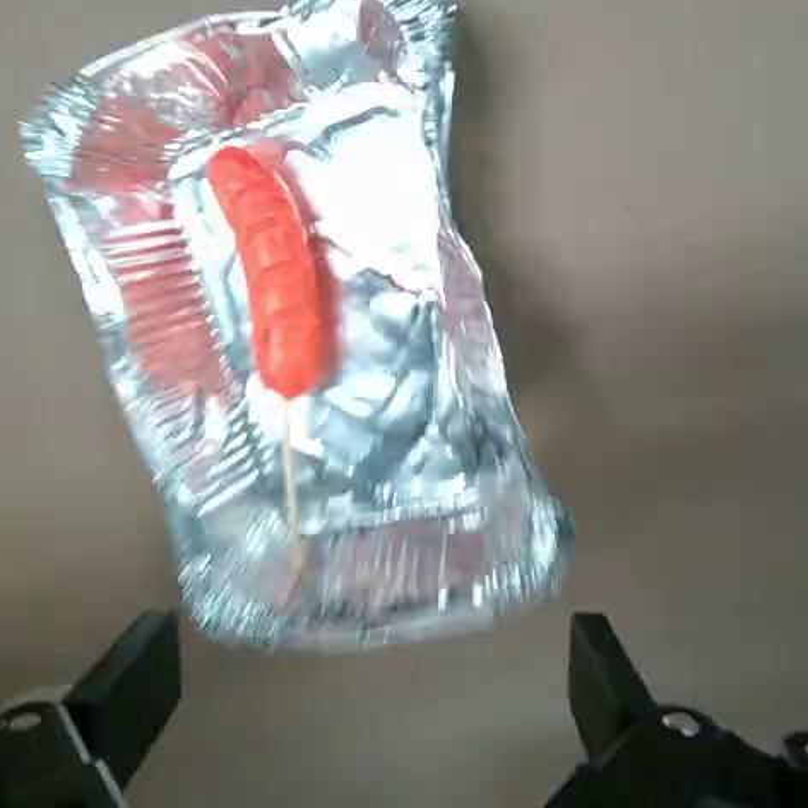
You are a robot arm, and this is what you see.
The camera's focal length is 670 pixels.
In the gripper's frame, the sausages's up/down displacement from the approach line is 82 millimeters up.
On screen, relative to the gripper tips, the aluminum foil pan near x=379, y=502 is higher.
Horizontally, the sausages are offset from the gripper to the left.
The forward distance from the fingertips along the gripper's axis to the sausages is 116 millimeters.
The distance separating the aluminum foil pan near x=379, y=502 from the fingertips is 129 millimeters.
